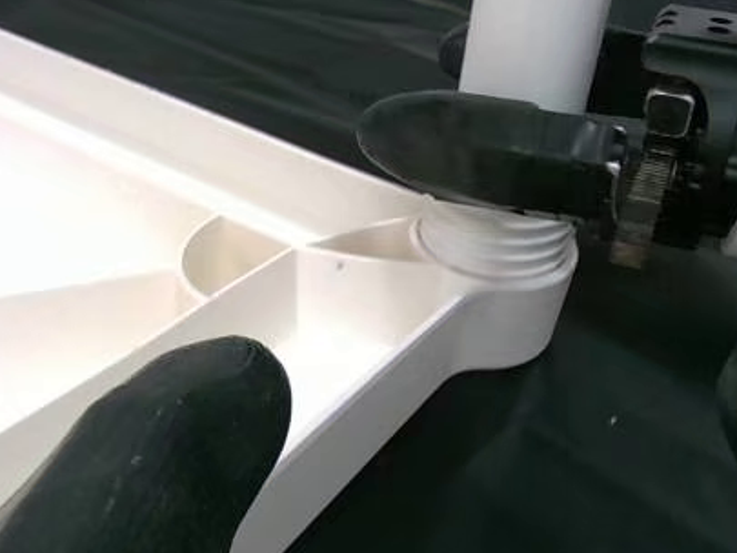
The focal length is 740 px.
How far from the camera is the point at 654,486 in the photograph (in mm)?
186

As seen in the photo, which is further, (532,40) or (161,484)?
(532,40)

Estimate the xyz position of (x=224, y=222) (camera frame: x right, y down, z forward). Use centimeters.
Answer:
(-4.4, -1.6, 23.6)

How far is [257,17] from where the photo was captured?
18.22 inches

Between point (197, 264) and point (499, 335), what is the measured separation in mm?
93

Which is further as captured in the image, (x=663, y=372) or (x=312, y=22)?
(x=312, y=22)

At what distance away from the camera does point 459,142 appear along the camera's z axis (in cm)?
17.5

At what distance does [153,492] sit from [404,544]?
119 millimetres

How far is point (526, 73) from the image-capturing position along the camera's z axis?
0.179m

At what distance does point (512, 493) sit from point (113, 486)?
14.0 centimetres

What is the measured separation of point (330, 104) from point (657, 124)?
21.4 centimetres

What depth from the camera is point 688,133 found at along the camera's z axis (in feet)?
0.557

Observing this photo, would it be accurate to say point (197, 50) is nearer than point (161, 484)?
No

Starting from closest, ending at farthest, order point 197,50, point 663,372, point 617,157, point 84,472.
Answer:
point 84,472 < point 617,157 < point 663,372 < point 197,50

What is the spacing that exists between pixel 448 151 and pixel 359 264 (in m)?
0.049

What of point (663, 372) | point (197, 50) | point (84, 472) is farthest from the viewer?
point (197, 50)

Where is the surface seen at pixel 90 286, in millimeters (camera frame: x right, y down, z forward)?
(-75, 3, 209)

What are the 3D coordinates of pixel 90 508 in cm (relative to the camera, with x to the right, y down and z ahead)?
(-2.3, 1.9, 6.2)

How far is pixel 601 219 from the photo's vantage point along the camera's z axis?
17.6cm

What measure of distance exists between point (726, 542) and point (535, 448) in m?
0.054

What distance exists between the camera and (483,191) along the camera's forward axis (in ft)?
0.590

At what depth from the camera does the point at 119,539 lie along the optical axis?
0.062 metres

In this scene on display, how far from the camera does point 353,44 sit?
0.437 m
